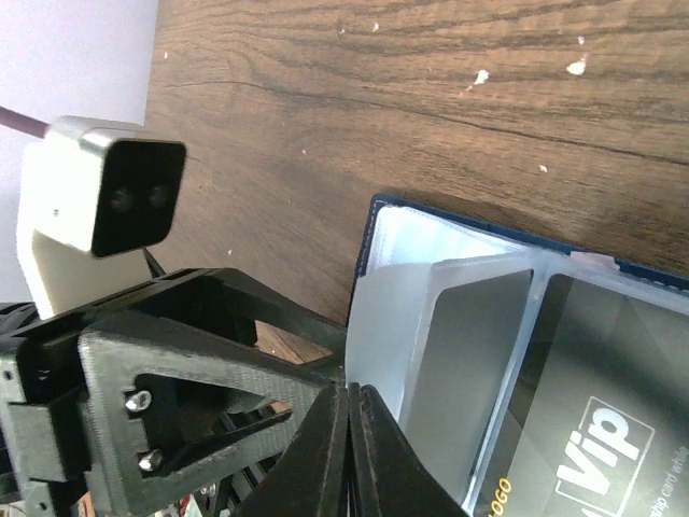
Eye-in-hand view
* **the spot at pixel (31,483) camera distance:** 12.8 centimeters
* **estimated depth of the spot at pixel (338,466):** 6.2 centimeters
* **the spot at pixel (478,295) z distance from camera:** 10.9 centimeters
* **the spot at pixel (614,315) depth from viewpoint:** 10.2 centimeters
